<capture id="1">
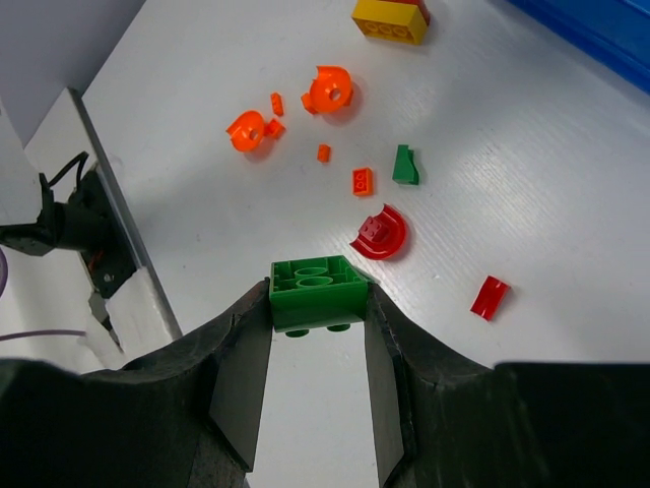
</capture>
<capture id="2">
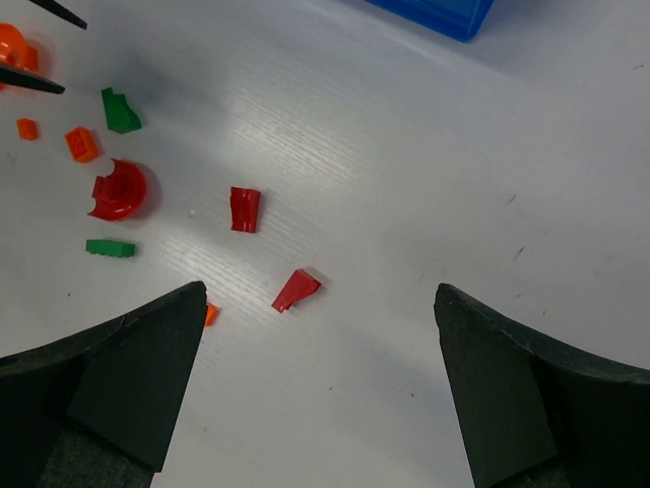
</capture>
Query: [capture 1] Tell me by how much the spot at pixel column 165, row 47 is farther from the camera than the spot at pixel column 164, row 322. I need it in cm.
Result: ~8.4 cm
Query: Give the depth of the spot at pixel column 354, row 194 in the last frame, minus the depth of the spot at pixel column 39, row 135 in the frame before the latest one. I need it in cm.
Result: -42.2 cm
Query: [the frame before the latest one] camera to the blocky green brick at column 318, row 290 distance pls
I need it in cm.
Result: ~13.6 cm
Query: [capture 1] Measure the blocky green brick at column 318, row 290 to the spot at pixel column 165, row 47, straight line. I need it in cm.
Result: ~57.6 cm
